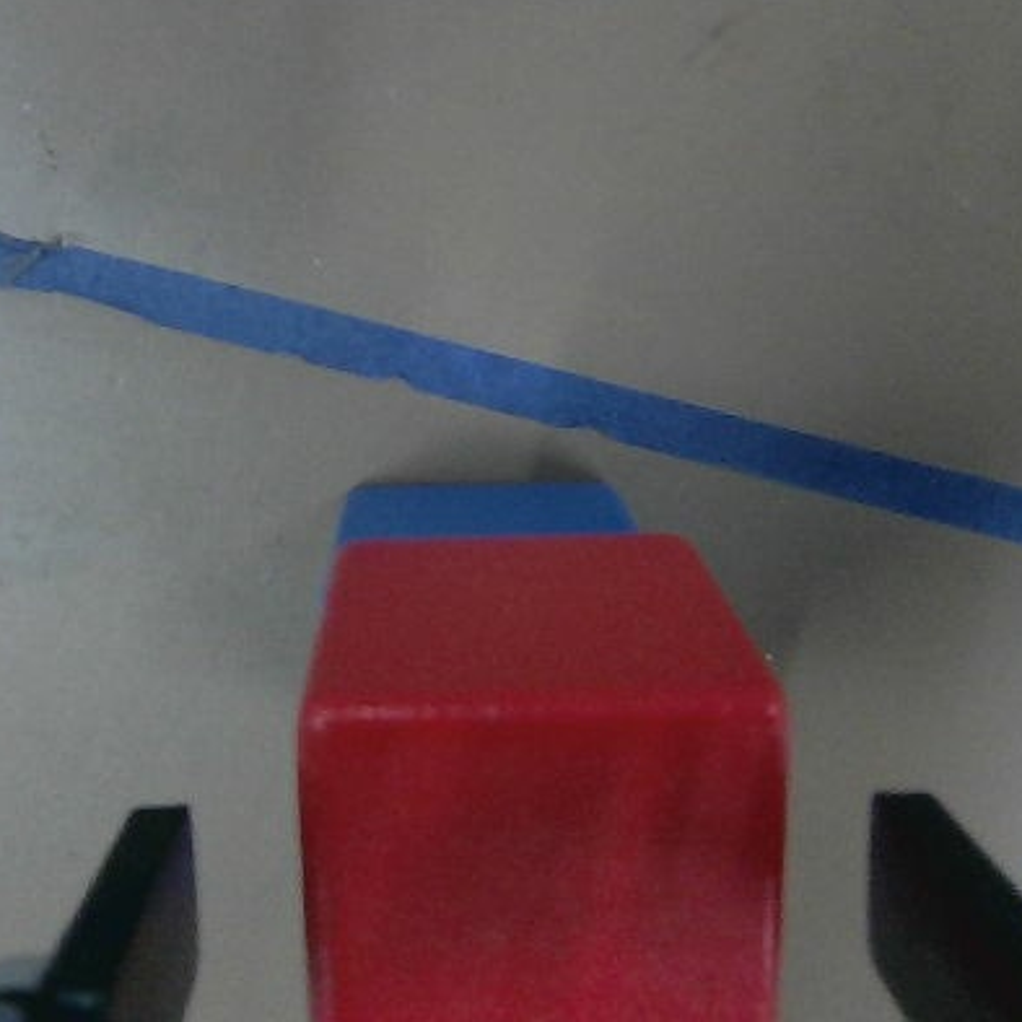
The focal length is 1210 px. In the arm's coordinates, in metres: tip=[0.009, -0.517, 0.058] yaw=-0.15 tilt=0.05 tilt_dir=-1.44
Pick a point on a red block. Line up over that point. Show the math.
Red block: pixel (543, 779)
Going straight down, the gripper lands at: (524, 833)
Gap right in the image ≈ -0.001 m
Gap up in the image ≈ 0.024 m
Image right, in the arm's axes = (cos(yaw), sin(yaw)) = (cos(-0.15), sin(-0.15)) = (0.989, -0.149)
Image up, in the arm's axes = (-sin(yaw), cos(yaw)) = (0.149, 0.989)
Move = gap right × image right + gap up × image up = -0.001 × (0.989, -0.149) + 0.024 × (0.149, 0.989) = (0.003, 0.024) m
Target = tip + move = (0.009, -0.517) + (0.003, 0.024) = (0.012, -0.493) m
Distance to move = √(0.003² + 0.024²) = 0.024 m
Lined up before the move (within 0.02 m)? 0.024 ≥ 0.02, so no
